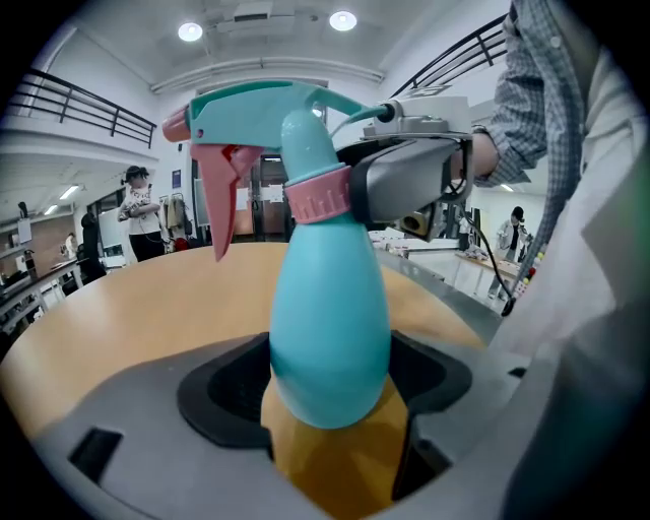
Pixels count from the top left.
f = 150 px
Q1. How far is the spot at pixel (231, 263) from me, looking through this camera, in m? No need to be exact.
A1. In this image, the depth of the spot at pixel (231, 263) is roughly 0.36 m.

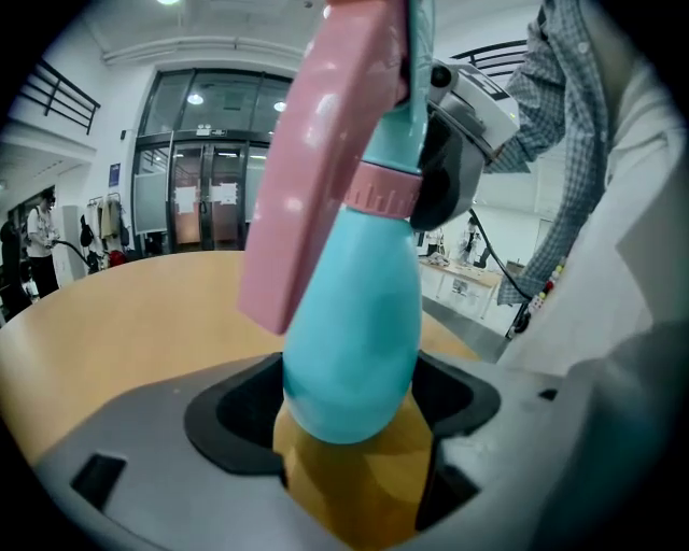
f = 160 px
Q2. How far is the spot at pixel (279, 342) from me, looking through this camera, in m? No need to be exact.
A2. In this image, the depth of the spot at pixel (279, 342) is roughly 0.16 m.

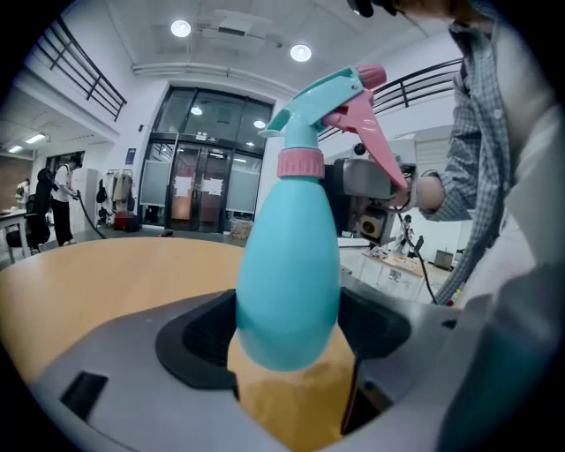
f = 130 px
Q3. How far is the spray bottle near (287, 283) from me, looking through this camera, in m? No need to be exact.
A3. In this image, the depth of the spray bottle near (287, 283) is roughly 0.06 m.

